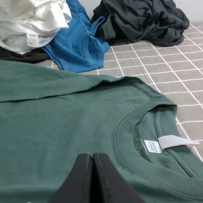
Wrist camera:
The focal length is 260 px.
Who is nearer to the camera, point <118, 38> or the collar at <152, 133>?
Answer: Going with the collar at <152, 133>.
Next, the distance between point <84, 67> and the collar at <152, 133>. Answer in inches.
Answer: Roughly 9.4 in in a straight line.
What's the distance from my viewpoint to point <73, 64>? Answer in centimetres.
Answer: The camera is 56.1 cm from point <73, 64>.
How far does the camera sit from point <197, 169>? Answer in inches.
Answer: 12.4 in from the camera.
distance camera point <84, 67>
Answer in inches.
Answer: 21.7 in or so.
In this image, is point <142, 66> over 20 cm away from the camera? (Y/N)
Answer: Y
